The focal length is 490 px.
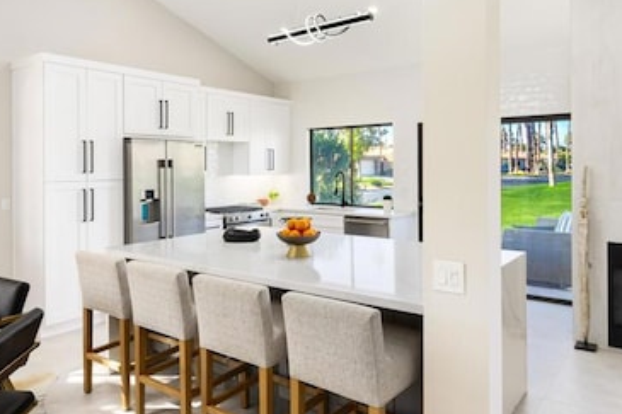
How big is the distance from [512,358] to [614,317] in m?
1.69

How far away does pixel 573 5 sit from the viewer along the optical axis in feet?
13.3

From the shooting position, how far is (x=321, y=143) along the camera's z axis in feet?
24.3

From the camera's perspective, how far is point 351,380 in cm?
206

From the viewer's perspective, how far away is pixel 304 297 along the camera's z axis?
2.15 m

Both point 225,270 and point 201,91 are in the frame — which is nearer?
point 225,270

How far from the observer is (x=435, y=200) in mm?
1961

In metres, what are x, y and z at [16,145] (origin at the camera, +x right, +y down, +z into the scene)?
(-2.88, -0.61, 4.69)

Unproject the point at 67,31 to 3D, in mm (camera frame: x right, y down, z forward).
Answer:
(-2610, -1884, 5042)

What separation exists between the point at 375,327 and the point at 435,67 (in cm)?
106

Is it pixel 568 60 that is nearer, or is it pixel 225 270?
pixel 225 270

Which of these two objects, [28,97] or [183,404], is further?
[28,97]

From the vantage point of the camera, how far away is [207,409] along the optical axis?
8.60 ft

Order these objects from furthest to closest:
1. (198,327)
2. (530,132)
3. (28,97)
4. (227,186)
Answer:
(227,186) → (530,132) → (28,97) → (198,327)

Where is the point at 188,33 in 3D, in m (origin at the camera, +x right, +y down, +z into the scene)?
(-1.63, -2.31, 6.28)

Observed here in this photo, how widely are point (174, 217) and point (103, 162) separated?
957 millimetres

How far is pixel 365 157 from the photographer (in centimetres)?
695

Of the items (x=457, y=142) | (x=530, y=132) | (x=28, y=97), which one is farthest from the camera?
(x=530, y=132)

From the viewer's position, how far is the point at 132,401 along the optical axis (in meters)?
3.25

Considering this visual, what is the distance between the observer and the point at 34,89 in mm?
4420

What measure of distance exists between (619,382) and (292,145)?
17.0 feet

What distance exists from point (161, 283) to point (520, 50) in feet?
15.4

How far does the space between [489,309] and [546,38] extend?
14.4ft
